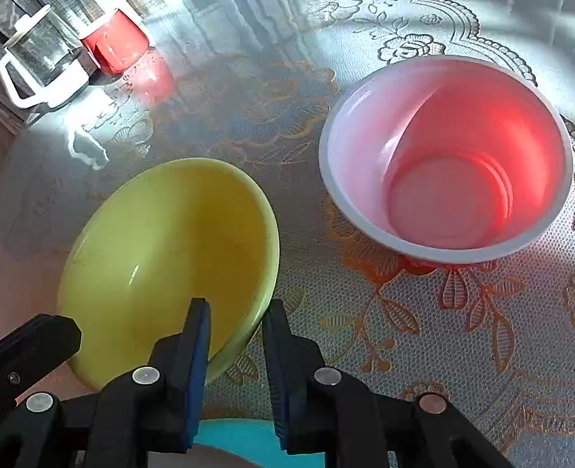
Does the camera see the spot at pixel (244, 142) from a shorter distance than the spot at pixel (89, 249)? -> no
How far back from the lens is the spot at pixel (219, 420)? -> Its depth is about 148 mm.
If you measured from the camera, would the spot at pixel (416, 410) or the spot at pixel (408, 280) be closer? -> Should be the spot at pixel (416, 410).
